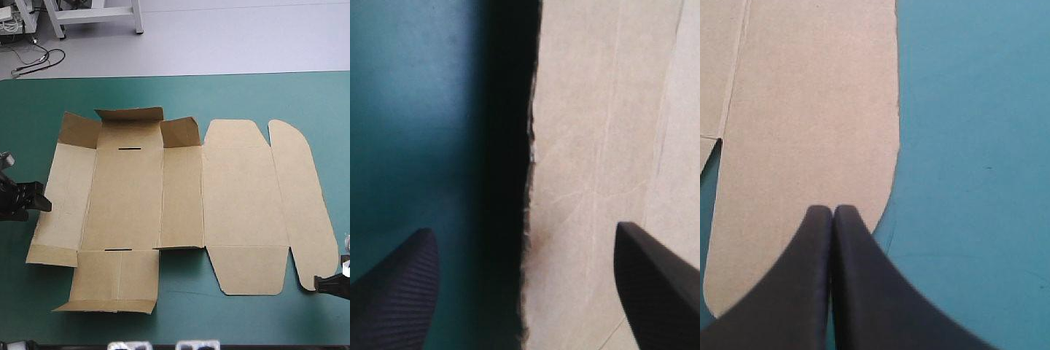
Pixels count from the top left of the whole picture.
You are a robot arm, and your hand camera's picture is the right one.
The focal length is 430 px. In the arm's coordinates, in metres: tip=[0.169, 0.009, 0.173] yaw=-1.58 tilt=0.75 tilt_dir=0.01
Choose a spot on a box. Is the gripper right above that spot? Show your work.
Box: at (811, 64)
Spot straight below the gripper: (829, 263)
Gap right in the picture ≈ -0.013 m
Gap up in the picture ≈ 0.112 m
Picture right, in the arm's axes = (cos(yaw), sin(yaw)) = (cos(-1.58), sin(-1.58)) = (-0.009, -1.000)
Picture up, in the arm's axes = (-sin(yaw), cos(yaw)) = (1.000, -0.009)
Move = gap right × picture right + gap up × picture up = -0.013 × (-0.009, -1.000) + 0.112 × (1.000, -0.009) = (0.112, 0.012) m
New position = tip + move = (0.169, 0.009) + (0.112, 0.012) = (0.281, 0.021) m
Distance to move = √(0.112² + 0.012²) = 0.113 m
Lined up (within 0.02 m)? 0.113 ≥ 0.02, so no
